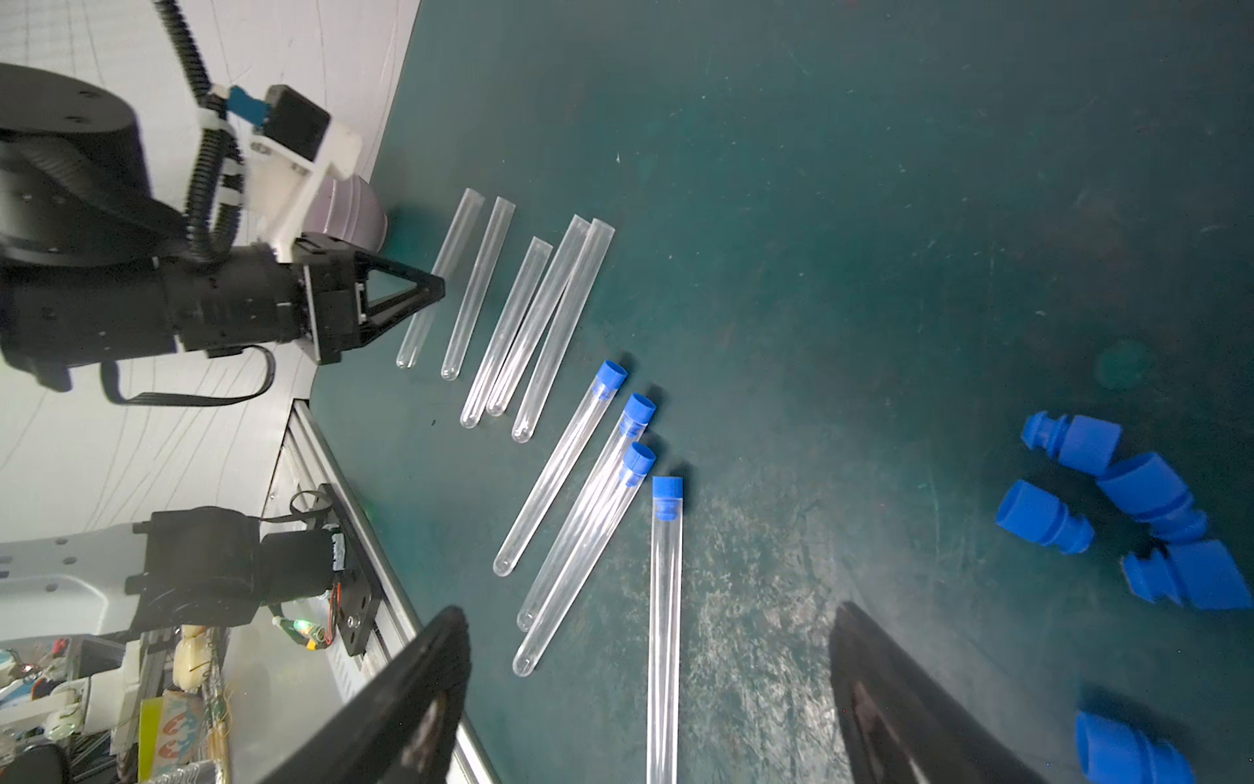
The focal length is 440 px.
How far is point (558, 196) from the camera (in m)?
0.331
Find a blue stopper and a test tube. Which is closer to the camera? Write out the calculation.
Blue stopper: at (1034, 515), depth ≈ 13.6 cm
Test tube: at (611, 374), depth ≈ 25.9 cm
Compare the depths: 13.6 < 25.9
Closer: blue stopper
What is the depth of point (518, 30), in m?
0.407
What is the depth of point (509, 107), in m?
0.394
